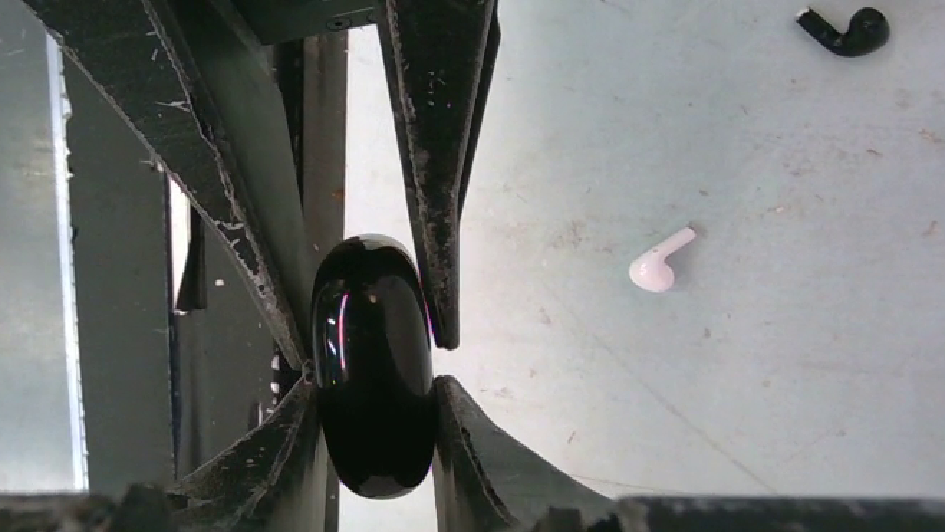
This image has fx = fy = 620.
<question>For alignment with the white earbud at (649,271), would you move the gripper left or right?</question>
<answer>right</answer>
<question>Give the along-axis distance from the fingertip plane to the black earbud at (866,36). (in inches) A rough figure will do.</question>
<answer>6 in</answer>
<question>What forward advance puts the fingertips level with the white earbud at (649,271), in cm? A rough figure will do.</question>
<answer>10 cm</answer>
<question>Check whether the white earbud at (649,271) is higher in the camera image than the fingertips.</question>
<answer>yes</answer>
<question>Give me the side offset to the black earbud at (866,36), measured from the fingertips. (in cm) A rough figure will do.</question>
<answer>18 cm right</answer>
